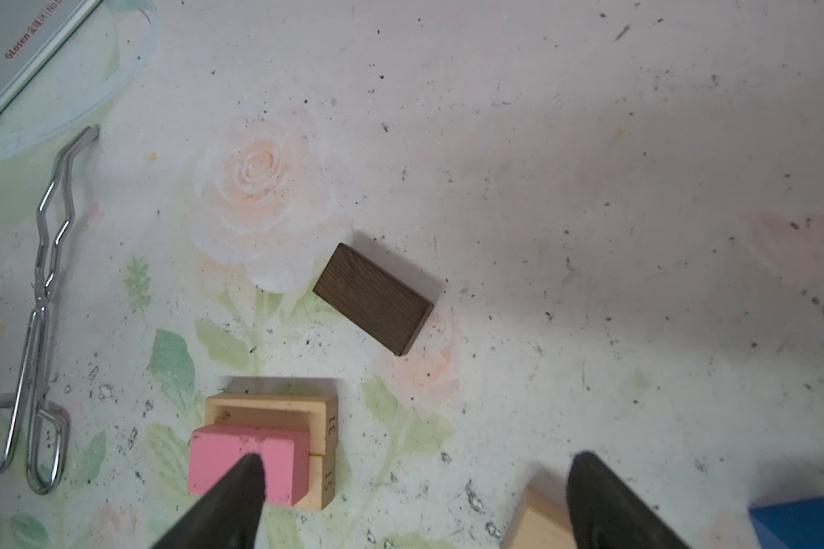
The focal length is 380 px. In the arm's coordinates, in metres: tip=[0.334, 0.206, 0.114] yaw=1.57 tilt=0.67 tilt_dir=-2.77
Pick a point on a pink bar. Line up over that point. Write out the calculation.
Pink bar: at (221, 444)
Spot straight below the gripper: (469, 394)
Offset right in the picture ≈ -0.121 m
Offset up in the picture ≈ -0.021 m
Picture right, in the arm's axes = (cos(yaw), sin(yaw)) = (cos(1.57), sin(1.57)) = (0.001, 1.000)
Picture up, in the arm's axes = (-sin(yaw), cos(yaw)) = (-1.000, 0.001)
Move = offset right · picture right + offset up · picture up = -0.121 · (0.001, 1.000) + (-0.021) · (-1.000, 0.001) = (0.021, -0.121) m
New position = tip + move = (0.334, 0.206) + (0.021, -0.121) = (0.355, 0.085) m
Distance to move = √(0.021² + (-0.121)²) = 0.123 m
Lined up to begin with (within 0.02 m)? 0.123 ≥ 0.02, so no
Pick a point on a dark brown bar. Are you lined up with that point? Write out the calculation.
Dark brown bar: at (357, 287)
Spot straight below the gripper: (469, 394)
Offset right in the picture ≈ -0.056 m
Offset up in the picture ≈ 0.051 m
Picture right, in the arm's axes = (cos(yaw), sin(yaw)) = (cos(1.57), sin(1.57)) = (0.001, 1.000)
Picture up, in the arm's axes = (-sin(yaw), cos(yaw)) = (-1.000, 0.001)
Move = offset right · picture right + offset up · picture up = -0.056 · (0.001, 1.000) + 0.051 · (-1.000, 0.001) = (-0.051, -0.056) m
New position = tip + move = (0.334, 0.206) + (-0.051, -0.056) = (0.283, 0.150) m
Distance to move = √((-0.051)² + (-0.056)²) = 0.076 m
Lined up (within 0.02 m)? 0.076 ≥ 0.02, so no
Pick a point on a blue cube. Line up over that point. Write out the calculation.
Blue cube: at (816, 539)
Spot straight below the gripper: (469, 394)
Offset right in the picture ≈ 0.126 m
Offset up in the picture ≈ -0.036 m
Picture right, in the arm's axes = (cos(yaw), sin(yaw)) = (cos(1.57), sin(1.57)) = (0.001, 1.000)
Picture up, in the arm's axes = (-sin(yaw), cos(yaw)) = (-1.000, 0.001)
Move = offset right · picture right + offset up · picture up = 0.126 · (0.001, 1.000) + (-0.036) · (-1.000, 0.001) = (0.036, 0.126) m
New position = tip + move = (0.334, 0.206) + (0.036, 0.126) = (0.370, 0.332) m
Distance to move = √(0.036² + 0.126²) = 0.131 m
Lined up to begin with (within 0.02 m)? 0.131 ≥ 0.02, so no
